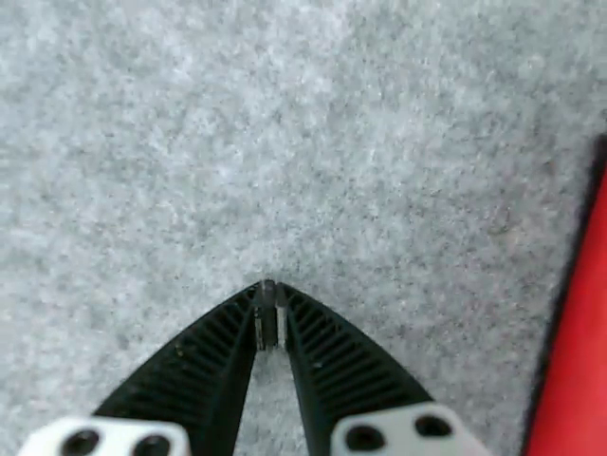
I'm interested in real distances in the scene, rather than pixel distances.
The straight-line distance between point x=478, y=45 and point x=331, y=168 is 5 centimetres.
The distance from the camera to point x=331, y=168 is 12 centimetres.
Point x=223, y=286 appears at a camera distance of 12 centimetres.
Point x=406, y=123 lies at roughly 12 centimetres from the camera.
In this image, the depth of point x=281, y=267 is roughly 12 centimetres.
The distance between the lens and point x=163, y=255 is 12 centimetres.
The z-distance from the camera to point x=478, y=45 is 11 centimetres.
